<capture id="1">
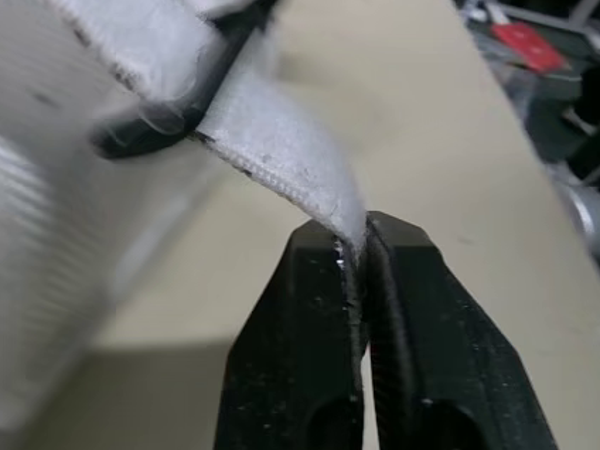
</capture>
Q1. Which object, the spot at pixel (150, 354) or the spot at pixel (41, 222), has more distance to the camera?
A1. The spot at pixel (150, 354).

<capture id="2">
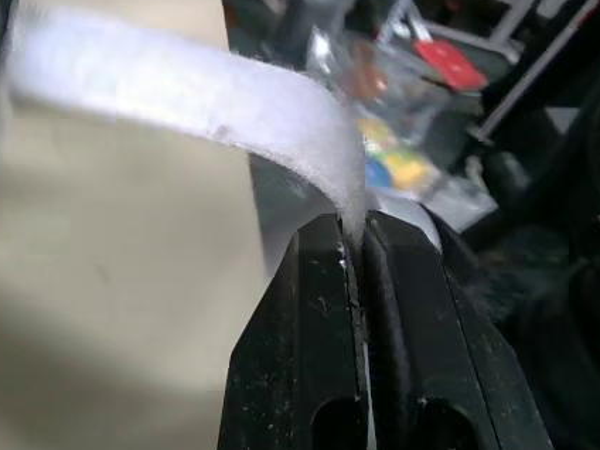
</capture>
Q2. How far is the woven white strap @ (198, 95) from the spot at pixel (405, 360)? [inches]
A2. 2.0 in.

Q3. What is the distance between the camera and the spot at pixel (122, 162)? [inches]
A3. 5.9 in.

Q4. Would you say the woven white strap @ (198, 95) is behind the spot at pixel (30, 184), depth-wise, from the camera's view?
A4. No.

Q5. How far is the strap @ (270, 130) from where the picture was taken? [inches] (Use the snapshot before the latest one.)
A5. 2.9 in.

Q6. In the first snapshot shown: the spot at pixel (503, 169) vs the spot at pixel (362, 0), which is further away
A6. The spot at pixel (362, 0).

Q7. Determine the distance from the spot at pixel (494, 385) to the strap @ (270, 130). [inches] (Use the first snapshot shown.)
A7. 1.6 in.

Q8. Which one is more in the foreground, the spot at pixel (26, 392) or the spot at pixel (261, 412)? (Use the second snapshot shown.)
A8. The spot at pixel (261, 412).

